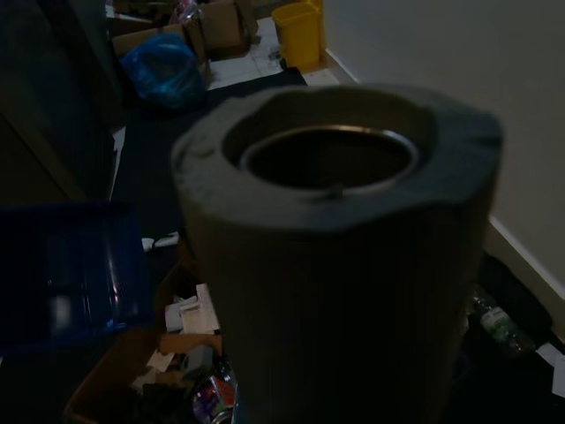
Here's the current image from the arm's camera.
### What's the range from the camera to point 335,349?
Somewhere near 3.4 inches.

### is the camera less than 5 inches away from point 319,391
True or false?
True

### whether point 32,167 is farther from the viewer than point 300,73
True or false?
False

### is point 340,327 nearer to camera compared to point 133,249
True or false?
True

